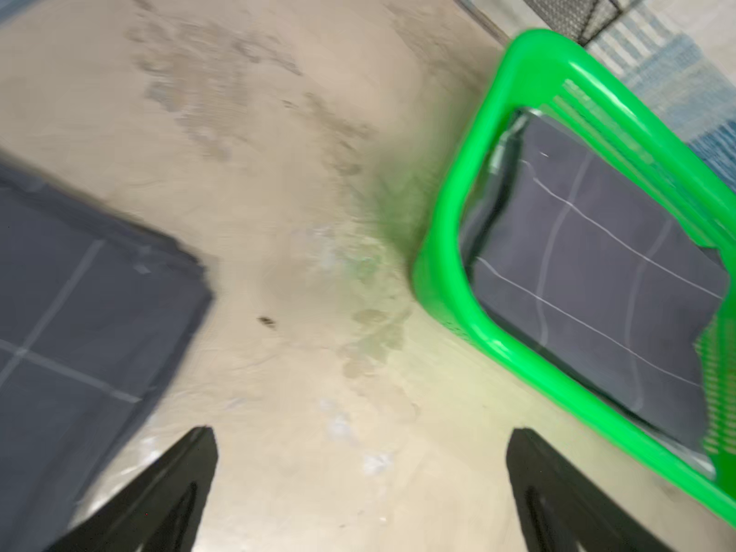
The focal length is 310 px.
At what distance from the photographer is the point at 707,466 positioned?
0.244m

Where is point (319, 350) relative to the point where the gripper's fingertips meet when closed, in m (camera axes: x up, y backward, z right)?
(-0.002, -0.128, -0.035)

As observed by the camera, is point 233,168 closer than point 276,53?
Yes

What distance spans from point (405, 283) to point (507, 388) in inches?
4.92

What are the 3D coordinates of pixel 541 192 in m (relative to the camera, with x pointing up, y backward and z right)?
(0.063, -0.245, 0.138)

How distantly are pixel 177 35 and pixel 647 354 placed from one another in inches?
17.51

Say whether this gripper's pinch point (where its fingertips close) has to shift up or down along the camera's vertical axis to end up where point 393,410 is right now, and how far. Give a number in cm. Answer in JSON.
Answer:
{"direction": "down", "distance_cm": 4.6}

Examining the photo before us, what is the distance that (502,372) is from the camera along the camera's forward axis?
27.3cm

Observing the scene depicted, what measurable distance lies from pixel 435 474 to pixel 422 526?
32 millimetres

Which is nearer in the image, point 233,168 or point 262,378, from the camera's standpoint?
point 262,378

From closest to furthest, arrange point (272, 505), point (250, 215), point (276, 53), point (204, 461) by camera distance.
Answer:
point (204, 461), point (272, 505), point (250, 215), point (276, 53)

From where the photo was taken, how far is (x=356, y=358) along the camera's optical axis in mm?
232

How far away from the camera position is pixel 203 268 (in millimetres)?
200

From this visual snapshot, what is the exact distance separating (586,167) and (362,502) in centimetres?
30.2

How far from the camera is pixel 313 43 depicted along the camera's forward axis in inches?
11.06

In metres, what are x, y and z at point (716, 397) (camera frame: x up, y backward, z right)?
(-0.110, -0.302, 0.337)

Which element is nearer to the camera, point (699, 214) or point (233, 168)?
point (233, 168)

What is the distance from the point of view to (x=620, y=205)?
0.267 metres

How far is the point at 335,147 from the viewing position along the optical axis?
266 millimetres

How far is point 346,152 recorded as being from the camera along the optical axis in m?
0.268

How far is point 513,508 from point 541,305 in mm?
154

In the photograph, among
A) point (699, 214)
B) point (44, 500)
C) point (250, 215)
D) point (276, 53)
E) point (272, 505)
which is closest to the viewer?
point (44, 500)

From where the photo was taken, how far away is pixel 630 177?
0.961 ft

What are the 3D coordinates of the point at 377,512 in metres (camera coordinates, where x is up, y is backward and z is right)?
(-0.151, -0.214, 0.007)

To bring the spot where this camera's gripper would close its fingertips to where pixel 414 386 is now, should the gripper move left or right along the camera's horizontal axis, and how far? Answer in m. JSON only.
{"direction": "right", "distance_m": 0.036}

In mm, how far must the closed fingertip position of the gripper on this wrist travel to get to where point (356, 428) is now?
136

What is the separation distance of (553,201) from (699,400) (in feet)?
0.628
